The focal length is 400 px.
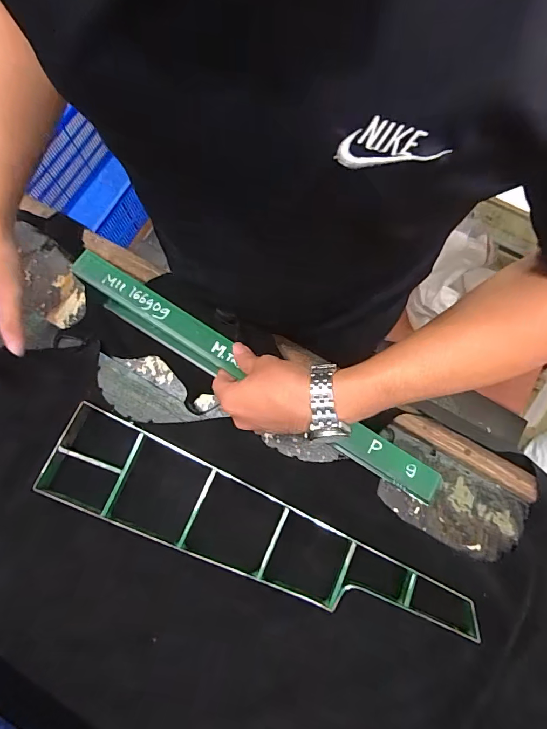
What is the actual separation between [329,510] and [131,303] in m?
0.33

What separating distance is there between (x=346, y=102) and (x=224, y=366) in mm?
304

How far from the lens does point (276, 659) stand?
1.367 ft

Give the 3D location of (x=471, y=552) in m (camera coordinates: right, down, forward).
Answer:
(0.231, 0.219, 0.463)

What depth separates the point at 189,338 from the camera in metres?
0.44

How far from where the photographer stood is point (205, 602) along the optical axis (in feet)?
1.45

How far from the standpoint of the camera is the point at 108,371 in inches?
19.70

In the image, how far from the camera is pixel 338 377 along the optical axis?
331 mm

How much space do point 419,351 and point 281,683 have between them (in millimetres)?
364

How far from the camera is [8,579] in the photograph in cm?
42.8

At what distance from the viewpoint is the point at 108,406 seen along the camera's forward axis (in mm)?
494

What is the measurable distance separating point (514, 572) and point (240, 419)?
0.36m

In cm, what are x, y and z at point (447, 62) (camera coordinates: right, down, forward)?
(6.5, -11.2, 14.8)

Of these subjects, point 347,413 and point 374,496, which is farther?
point 374,496

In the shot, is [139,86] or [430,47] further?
[139,86]

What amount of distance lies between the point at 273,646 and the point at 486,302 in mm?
402

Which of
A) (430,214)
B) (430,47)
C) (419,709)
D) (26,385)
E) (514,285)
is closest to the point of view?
(430,47)

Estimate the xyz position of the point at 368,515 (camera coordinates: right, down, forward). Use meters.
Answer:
(0.113, 0.179, 0.473)

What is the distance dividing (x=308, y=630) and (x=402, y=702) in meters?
0.11

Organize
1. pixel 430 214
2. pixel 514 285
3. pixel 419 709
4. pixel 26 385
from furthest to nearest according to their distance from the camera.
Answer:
pixel 26 385 > pixel 419 709 > pixel 514 285 > pixel 430 214

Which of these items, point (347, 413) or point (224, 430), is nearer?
point (347, 413)

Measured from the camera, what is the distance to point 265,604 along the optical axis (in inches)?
17.32

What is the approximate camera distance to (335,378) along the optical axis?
33.0 centimetres
